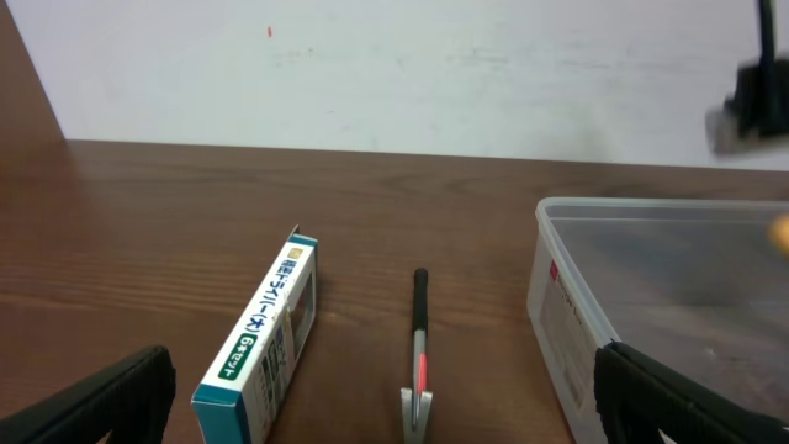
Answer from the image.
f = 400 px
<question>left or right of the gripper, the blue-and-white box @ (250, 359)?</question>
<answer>left</answer>
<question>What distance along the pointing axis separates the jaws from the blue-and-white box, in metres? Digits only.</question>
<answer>0.08</answer>
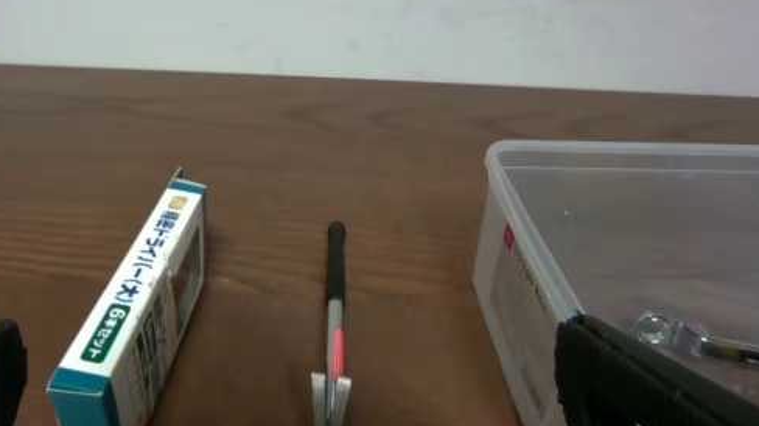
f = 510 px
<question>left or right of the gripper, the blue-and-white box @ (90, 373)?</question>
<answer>left</answer>
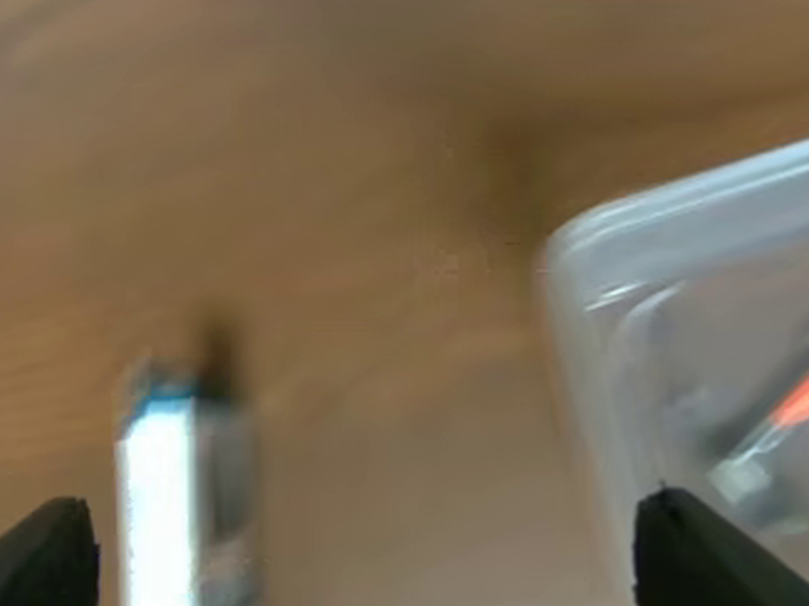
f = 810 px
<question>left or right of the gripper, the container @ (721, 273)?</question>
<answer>right</answer>
